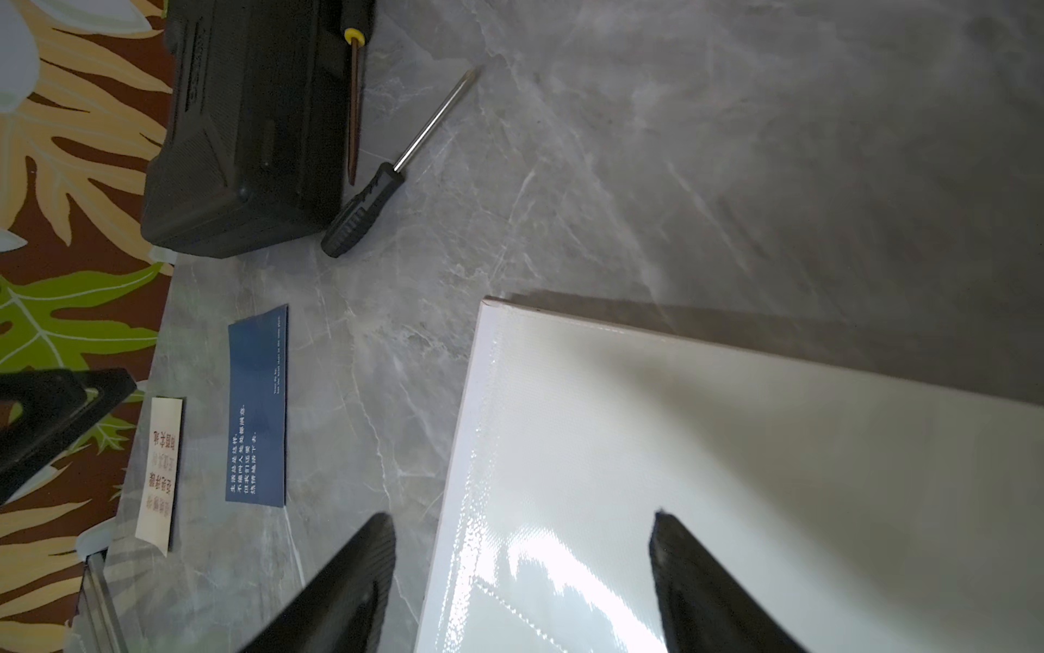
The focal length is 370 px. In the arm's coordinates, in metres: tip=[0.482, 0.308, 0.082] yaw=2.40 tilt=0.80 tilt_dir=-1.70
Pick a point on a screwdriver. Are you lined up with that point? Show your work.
Screwdriver: pixel (390, 168)
Where the gripper would land, going straight down: (598, 484)
Error right in the picture ≈ -0.126 m
Error up in the picture ≈ 0.161 m
Picture right, in the arm's axes = (cos(yaw), sin(yaw)) = (cos(2.40), sin(2.40)) = (-0.737, 0.675)
Picture up, in the arm's axes = (-sin(yaw), cos(yaw)) = (-0.675, -0.737)
Move = error right × picture right + error up × picture up = -0.126 × (-0.737, 0.675) + 0.161 × (-0.675, -0.737) = (-0.016, -0.204) m
Goal = tip + move = (0.482, 0.308) + (-0.016, -0.204) = (0.466, 0.104) m
Length of the move = √((-0.016)² + (-0.204)²) = 0.205 m
Lined up (within 0.02 m)? 0.205 ≥ 0.02, so no
